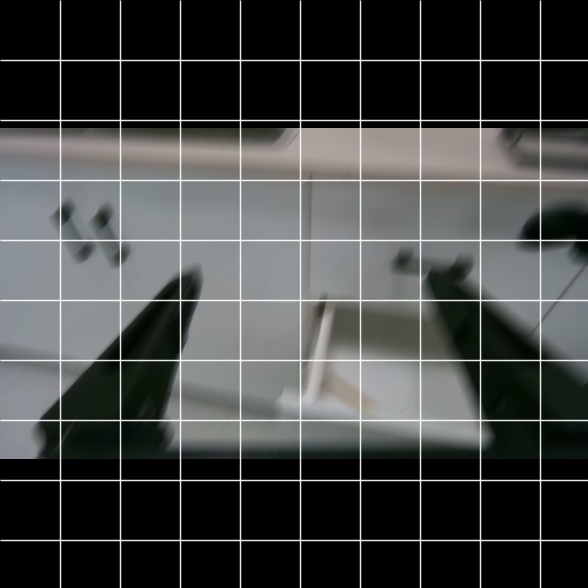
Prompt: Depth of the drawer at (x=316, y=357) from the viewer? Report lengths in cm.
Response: Around 50.1 cm

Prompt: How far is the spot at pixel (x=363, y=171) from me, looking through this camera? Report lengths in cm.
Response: Around 36.5 cm

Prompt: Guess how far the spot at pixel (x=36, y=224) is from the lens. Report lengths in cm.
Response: Around 57.3 cm

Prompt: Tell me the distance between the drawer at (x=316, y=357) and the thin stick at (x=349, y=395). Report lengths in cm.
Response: Around 15.3 cm

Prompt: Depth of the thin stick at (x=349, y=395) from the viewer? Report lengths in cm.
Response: Around 59.5 cm

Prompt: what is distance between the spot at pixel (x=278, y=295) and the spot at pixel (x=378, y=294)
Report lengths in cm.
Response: Around 17.8 cm

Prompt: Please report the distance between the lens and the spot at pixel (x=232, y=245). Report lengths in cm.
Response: Around 50.3 cm

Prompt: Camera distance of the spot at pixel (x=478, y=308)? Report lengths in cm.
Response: Around 10.3 cm

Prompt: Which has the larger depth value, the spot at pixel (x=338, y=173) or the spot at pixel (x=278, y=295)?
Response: The spot at pixel (x=278, y=295)

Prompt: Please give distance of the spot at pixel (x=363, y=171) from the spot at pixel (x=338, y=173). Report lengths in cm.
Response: Around 3.0 cm

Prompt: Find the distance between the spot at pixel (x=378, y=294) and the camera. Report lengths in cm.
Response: Around 50.8 cm

